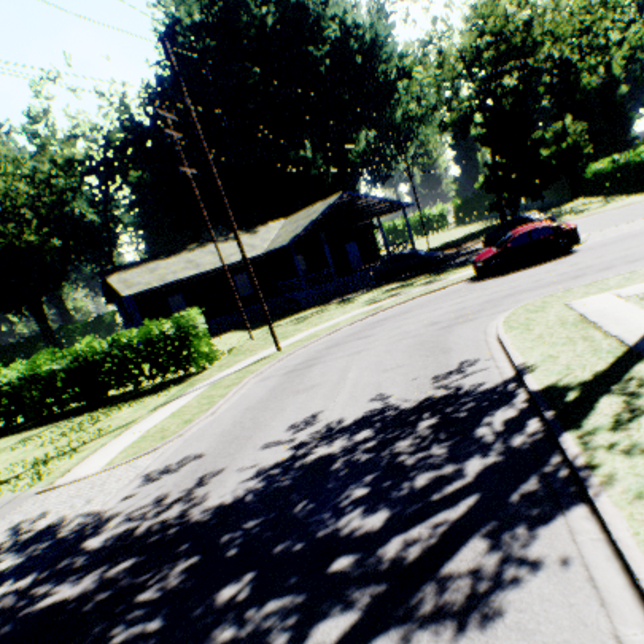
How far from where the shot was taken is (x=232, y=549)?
7271 mm

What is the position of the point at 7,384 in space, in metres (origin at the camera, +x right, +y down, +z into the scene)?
(-14.79, 3.17, 25.70)

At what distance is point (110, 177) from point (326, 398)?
45.5 meters

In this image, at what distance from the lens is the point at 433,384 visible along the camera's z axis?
1156 centimetres

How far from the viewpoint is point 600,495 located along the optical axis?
5.37m

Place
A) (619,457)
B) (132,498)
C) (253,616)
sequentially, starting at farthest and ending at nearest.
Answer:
(132,498), (619,457), (253,616)

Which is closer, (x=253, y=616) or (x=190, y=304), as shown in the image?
(x=253, y=616)

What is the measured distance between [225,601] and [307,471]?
3253 mm

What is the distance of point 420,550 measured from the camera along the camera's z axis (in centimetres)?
570

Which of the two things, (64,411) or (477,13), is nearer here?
(64,411)

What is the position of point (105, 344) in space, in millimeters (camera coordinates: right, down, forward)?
(-9769, 1218, 24576)

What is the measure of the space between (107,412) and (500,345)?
53.1ft

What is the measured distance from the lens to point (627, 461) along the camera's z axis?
19.1ft

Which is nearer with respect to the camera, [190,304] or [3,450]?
[3,450]

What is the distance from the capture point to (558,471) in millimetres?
6337

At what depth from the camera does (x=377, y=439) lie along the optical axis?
9.44 m

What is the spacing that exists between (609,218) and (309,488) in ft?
98.9

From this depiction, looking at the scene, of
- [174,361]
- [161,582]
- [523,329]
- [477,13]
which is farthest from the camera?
[477,13]

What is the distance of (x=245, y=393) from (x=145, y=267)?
25540 mm

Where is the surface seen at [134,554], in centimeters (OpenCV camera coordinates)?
(-304, 381, 820)

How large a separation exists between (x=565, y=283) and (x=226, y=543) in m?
14.7

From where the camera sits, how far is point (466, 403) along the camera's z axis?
9754 millimetres

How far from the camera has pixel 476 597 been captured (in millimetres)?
4669
